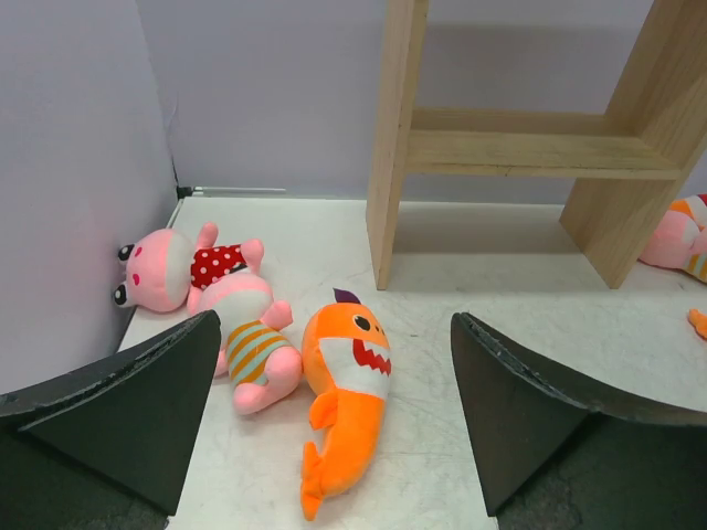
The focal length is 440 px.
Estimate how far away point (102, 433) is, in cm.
7.9
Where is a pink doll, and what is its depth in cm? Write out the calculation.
Pixel: (168, 269)
Endpoints: (126, 267), (259, 267)
Size in the image = 259 − 126 = 133 px
Actual size ≈ 17.6 cm
Distance = focal length × actual size / size in the image = 440 × 17.6 / 133 = 58.2 cm
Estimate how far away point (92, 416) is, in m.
0.076
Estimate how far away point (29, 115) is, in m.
0.415
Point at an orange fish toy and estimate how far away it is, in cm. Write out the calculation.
Pixel: (345, 342)
Endpoints: (345, 491), (346, 292)
Size in the image = √((346 − 345)² + (491 − 292)²) = 199 px
Actual size ≈ 21.5 cm
Distance = focal length × actual size / size in the image = 440 × 21.5 / 199 = 47.5 cm
